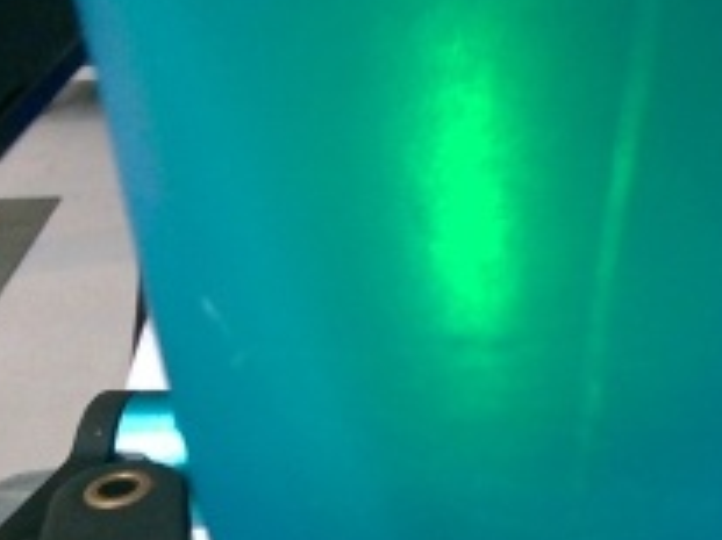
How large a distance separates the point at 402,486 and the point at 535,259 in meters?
0.021

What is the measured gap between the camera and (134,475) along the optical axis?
0.081m

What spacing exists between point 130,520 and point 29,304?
151.3 cm

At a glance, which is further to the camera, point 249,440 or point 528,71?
point 249,440

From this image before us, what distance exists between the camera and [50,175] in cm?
185.7

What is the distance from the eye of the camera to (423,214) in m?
0.043

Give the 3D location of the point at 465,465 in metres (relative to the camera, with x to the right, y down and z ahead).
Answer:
(0.007, 0.014, 0.052)

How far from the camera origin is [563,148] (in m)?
0.040

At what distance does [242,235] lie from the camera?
48 mm

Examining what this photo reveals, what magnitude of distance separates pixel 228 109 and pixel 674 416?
3.4 centimetres

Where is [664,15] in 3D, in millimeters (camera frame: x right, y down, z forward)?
(15, -12, 36)

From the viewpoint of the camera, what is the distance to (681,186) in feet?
0.132

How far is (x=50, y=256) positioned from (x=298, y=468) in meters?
1.653

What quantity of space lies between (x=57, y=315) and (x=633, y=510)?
1.494 meters

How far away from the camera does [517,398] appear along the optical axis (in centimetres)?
4.8

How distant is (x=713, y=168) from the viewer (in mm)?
40

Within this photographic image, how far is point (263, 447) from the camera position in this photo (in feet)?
0.189

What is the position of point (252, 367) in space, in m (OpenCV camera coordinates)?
(-0.007, 0.007, 0.054)

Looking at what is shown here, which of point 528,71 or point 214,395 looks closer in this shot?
point 528,71
